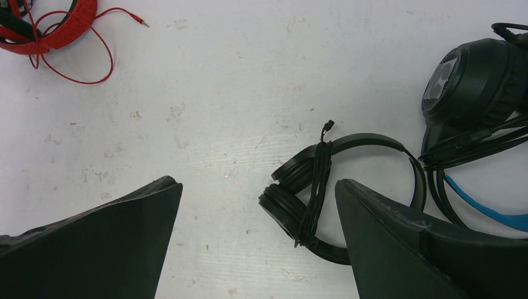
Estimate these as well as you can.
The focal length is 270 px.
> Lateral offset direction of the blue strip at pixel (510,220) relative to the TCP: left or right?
Right
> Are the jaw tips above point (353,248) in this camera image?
Yes
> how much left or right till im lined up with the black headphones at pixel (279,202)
Right by 2.3 centimetres
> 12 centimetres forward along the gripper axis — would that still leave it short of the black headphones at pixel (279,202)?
No
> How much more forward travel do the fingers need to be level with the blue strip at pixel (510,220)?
Around 3.3 centimetres
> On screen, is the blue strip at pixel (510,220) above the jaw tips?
No
